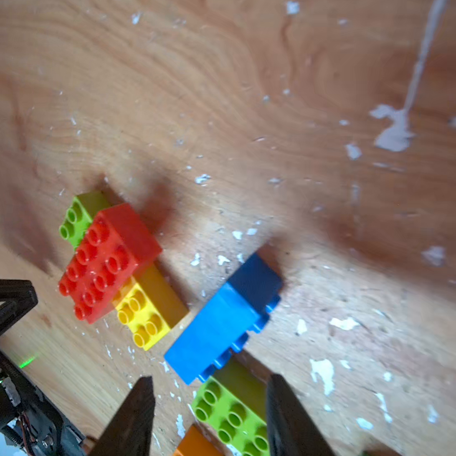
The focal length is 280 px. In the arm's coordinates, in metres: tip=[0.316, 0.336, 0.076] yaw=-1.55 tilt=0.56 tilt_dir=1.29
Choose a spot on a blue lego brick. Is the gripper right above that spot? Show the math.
Blue lego brick: pixel (240, 306)
Spot straight below the gripper: (251, 337)
Offset right in the image: about -0.004 m
Offset up in the image: about 0.015 m
Image right, in the arm's axes = (cos(yaw), sin(yaw)) = (cos(-1.55), sin(-1.55)) = (0.021, -1.000)
Image up, in the arm's axes = (-sin(yaw), cos(yaw)) = (1.000, 0.021)
Move = offset right * image right + offset up * image up = -0.004 * (0.021, -1.000) + 0.015 * (1.000, 0.021) = (0.015, 0.004) m
Target = tip + move = (0.316, 0.336) + (0.015, 0.004) = (0.331, 0.340) m
Distance to move = sqrt(0.015^2 + 0.004^2) = 0.016 m
Lined up (within 0.02 m)? 0.016 < 0.02, so yes
